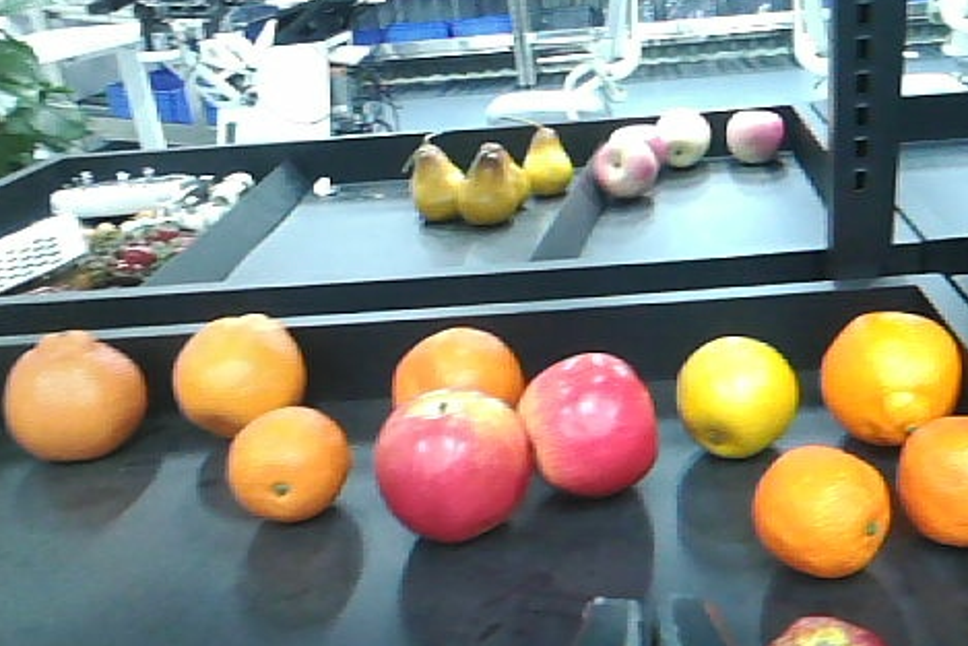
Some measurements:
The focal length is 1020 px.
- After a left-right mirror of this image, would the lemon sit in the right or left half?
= left
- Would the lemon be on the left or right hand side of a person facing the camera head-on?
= left
